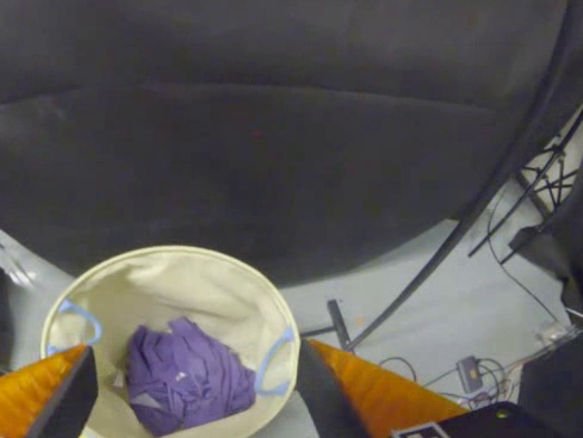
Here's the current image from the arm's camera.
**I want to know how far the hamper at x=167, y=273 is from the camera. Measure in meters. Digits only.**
0.609

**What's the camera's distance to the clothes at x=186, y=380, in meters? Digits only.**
0.769

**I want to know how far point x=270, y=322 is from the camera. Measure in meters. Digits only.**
0.634

